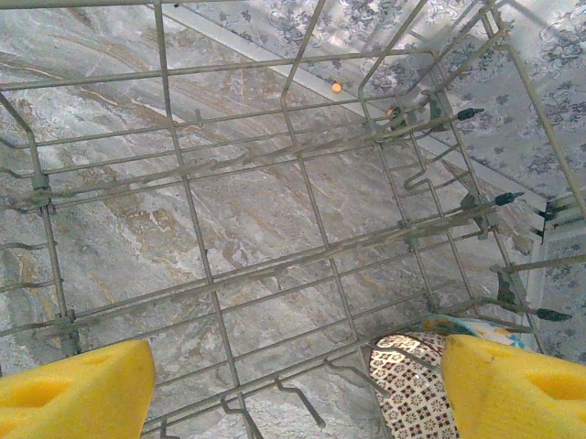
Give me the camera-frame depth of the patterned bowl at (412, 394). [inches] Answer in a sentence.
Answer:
The patterned bowl at (412, 394) is at a depth of 12.6 in.
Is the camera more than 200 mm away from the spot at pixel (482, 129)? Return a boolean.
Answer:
true
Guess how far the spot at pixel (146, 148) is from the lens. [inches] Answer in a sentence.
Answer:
In camera coordinates, the spot at pixel (146, 148) has a depth of 13.7 in.
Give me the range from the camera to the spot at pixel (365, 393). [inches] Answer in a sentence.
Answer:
The spot at pixel (365, 393) is at a depth of 13.4 in.
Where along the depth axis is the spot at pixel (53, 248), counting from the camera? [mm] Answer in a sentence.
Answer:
The spot at pixel (53, 248) has a depth from the camera of 269 mm.
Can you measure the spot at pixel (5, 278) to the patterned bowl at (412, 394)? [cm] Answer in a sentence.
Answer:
The actual distance between the spot at pixel (5, 278) and the patterned bowl at (412, 394) is close to 36.1 cm.
